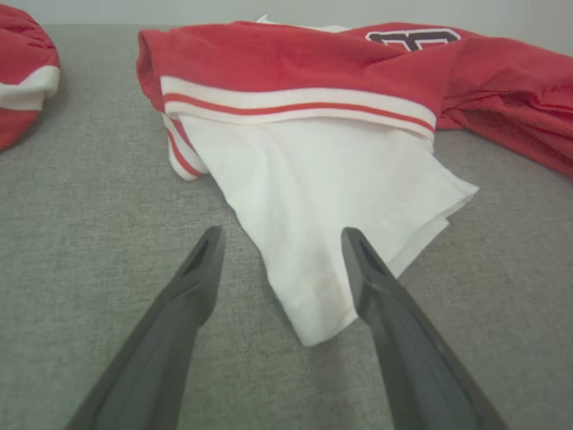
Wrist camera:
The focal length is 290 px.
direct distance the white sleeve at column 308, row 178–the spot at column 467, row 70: 13.1 centimetres
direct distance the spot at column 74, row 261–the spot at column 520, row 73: 25.8 centimetres
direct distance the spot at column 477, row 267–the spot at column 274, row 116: 12.6 centimetres
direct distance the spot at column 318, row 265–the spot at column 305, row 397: 4.8 centimetres
